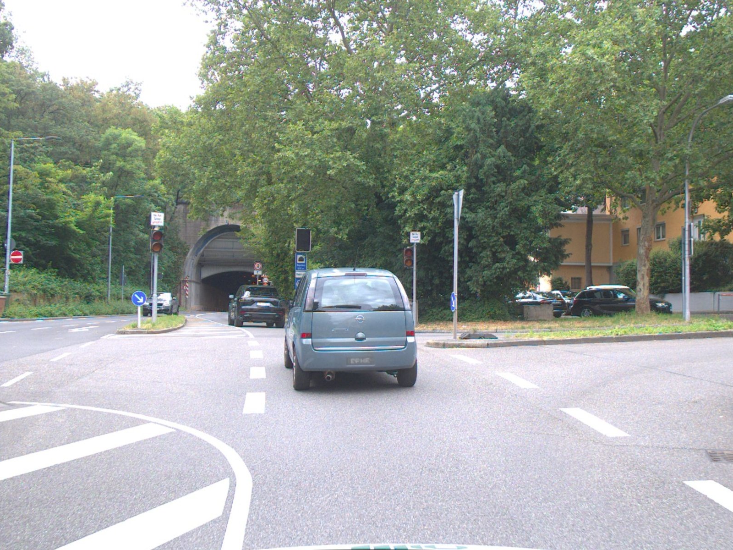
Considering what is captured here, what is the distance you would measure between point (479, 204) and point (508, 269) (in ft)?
8.59

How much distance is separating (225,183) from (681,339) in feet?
102

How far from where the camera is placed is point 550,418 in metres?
7.94

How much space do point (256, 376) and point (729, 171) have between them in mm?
28222

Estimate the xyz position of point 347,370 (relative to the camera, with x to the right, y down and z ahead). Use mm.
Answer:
(-229, 1100, 8989)

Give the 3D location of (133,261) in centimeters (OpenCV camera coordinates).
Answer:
(-2020, -109, 6430)

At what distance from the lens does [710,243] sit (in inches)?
1698

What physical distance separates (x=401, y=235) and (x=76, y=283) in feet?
81.3

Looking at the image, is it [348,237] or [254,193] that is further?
[254,193]

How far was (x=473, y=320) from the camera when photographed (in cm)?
3009

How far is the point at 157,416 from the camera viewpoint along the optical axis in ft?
27.1

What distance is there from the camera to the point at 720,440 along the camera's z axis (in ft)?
22.4

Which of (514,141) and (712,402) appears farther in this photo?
(514,141)

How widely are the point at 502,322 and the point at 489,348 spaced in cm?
1357

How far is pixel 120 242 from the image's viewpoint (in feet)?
209

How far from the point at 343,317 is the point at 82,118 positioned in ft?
201

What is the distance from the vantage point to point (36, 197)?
42.9 meters

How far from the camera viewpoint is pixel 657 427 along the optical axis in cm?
742

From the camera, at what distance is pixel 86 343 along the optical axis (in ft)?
58.1

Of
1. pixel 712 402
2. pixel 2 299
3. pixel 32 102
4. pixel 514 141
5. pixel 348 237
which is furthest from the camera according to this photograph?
pixel 32 102

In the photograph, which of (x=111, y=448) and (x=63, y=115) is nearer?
(x=111, y=448)

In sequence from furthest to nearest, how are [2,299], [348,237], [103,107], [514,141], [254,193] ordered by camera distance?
[103,107] → [254,193] → [2,299] → [348,237] → [514,141]

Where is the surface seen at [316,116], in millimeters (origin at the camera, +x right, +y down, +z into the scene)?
(-2033, -6116, 30008)
